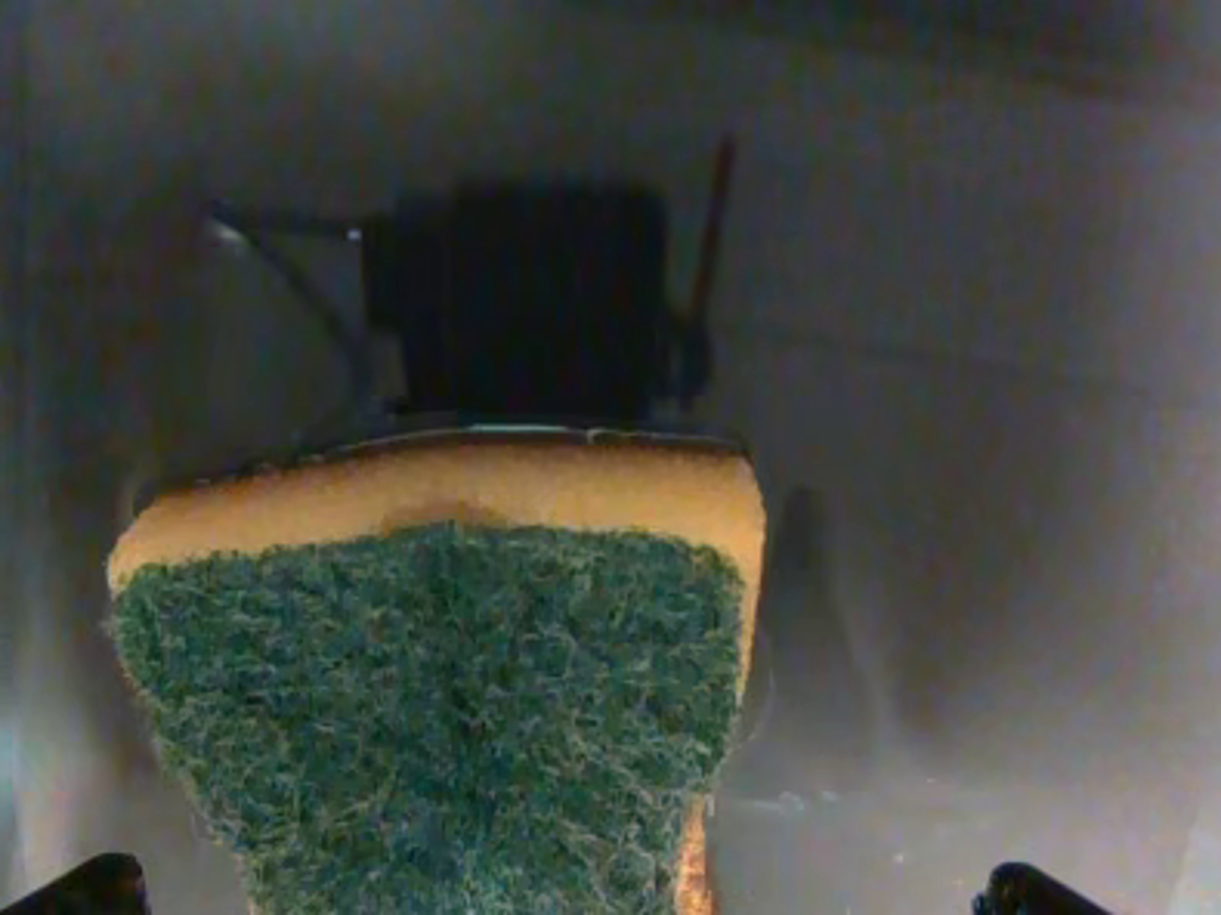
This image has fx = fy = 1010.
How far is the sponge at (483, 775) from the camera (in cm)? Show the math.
Actual size ≈ 4.3 cm
Edge pixels: (174, 775), (712, 775)
Size in the image = 712 − 174 = 538 px
Distance from the camera = focal length × actual size / size in the image = 1010 × 4.3 / 538 = 8.1 cm
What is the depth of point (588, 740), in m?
0.08
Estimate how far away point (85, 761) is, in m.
0.11
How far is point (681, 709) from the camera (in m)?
0.08
